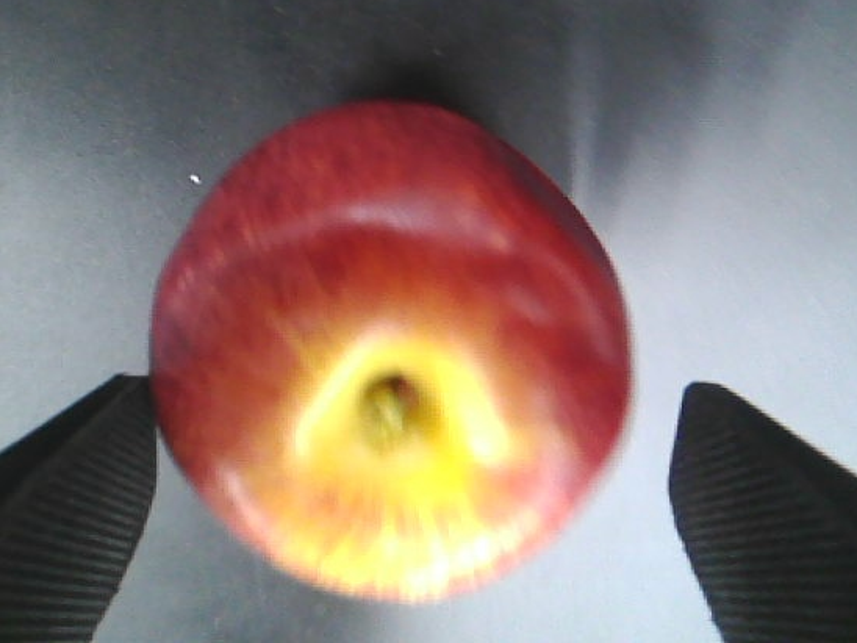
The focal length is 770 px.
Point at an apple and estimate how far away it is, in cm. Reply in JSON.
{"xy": [390, 341], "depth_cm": 10.6}
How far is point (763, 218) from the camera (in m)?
0.179
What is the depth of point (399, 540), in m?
0.115
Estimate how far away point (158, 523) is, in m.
0.201
